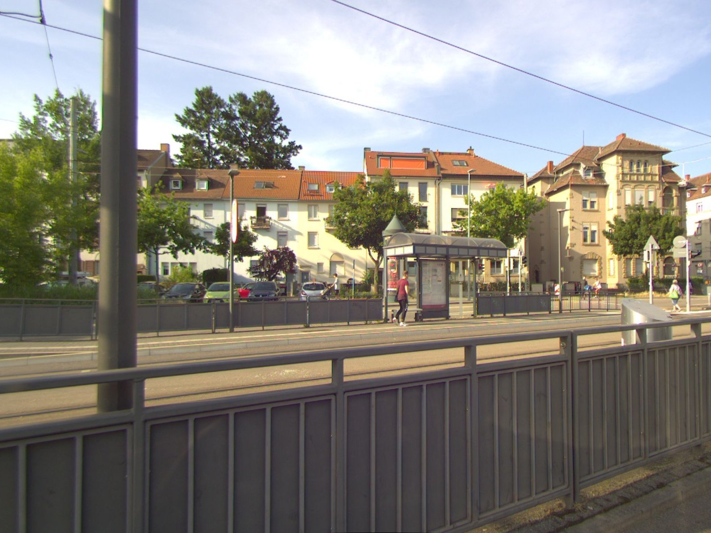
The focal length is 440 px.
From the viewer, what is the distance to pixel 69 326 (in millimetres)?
11365

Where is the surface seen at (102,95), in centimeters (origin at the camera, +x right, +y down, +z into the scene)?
(-77, -50, 140)

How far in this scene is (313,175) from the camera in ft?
170

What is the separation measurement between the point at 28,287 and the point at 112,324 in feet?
36.9

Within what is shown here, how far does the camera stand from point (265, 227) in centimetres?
4844

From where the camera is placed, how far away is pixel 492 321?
551 inches

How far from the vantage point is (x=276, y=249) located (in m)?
42.7

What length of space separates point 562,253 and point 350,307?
43.9 metres

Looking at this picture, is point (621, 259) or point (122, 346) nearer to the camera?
point (122, 346)

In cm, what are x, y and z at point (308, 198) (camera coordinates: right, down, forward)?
(-514, -718, 4873)

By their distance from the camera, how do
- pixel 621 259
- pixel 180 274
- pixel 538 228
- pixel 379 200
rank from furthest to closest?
pixel 538 228 → pixel 621 259 → pixel 180 274 → pixel 379 200

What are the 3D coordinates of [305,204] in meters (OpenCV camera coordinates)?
(-5.47, -6.60, 48.78)

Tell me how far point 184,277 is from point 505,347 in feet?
133

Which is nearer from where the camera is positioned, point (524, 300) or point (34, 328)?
point (34, 328)

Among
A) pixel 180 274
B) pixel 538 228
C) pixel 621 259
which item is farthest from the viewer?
pixel 538 228

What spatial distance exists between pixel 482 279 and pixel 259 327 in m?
38.1

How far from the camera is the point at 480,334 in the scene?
1183 centimetres

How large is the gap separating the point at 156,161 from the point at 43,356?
46814 millimetres

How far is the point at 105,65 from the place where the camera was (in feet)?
4.65

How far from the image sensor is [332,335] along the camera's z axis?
448 inches

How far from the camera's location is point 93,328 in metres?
11.5

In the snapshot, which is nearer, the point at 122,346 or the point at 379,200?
the point at 122,346

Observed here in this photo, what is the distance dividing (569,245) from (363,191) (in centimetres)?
2670
